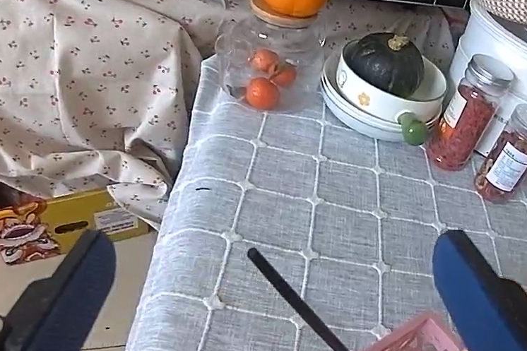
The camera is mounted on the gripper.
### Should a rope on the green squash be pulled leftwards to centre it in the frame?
yes

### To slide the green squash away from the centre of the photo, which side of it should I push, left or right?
left

